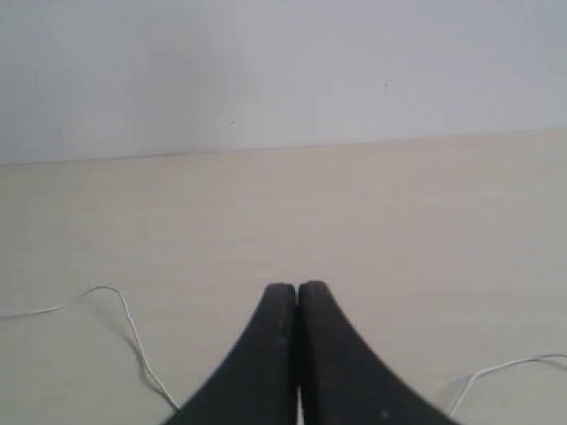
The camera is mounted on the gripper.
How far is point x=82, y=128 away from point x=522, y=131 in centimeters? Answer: 60.6 cm
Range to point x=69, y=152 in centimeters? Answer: 76.0 cm
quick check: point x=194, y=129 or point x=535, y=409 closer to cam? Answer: Point x=535, y=409
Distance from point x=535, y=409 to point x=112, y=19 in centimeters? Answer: 61.2 cm
